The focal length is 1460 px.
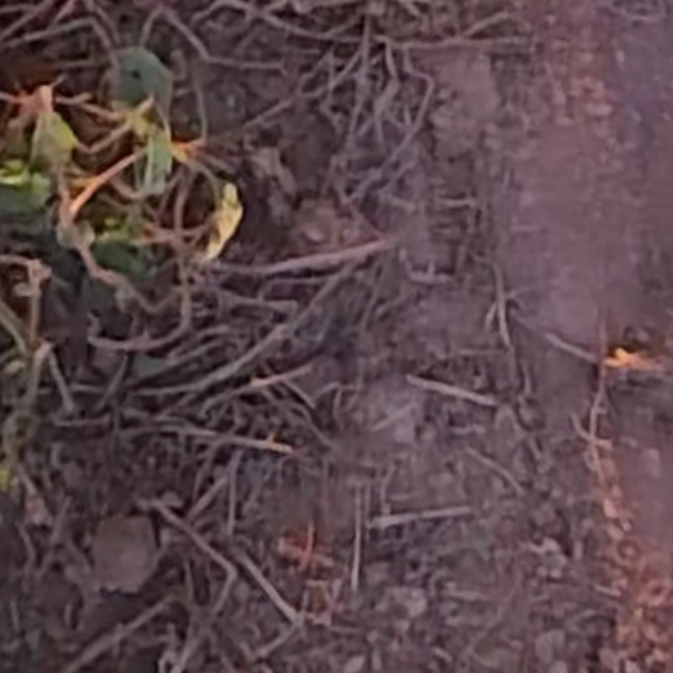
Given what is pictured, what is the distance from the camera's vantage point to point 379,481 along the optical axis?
0.617 metres

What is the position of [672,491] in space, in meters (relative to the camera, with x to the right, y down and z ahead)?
(0.141, 0.065, 0.611)

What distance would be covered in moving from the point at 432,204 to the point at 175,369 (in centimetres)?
13.3

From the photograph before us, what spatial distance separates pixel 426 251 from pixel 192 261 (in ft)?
0.334

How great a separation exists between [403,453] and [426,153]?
134 mm

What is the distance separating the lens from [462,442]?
0.622m

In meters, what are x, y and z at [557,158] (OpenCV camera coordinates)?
(0.097, -0.078, 0.635)

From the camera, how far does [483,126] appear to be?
2.108ft

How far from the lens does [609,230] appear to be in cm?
63.0

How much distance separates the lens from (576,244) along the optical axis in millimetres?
631

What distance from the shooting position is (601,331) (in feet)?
2.055

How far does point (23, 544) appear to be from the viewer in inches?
24.22

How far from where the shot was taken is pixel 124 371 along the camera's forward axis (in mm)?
617

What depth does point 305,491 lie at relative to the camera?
61.3 cm

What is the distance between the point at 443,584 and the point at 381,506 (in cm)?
4.1

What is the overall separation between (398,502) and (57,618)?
147 mm

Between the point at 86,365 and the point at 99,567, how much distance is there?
0.083 meters

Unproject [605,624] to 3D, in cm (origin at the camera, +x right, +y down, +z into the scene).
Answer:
(11.0, 11.7, 59.6)
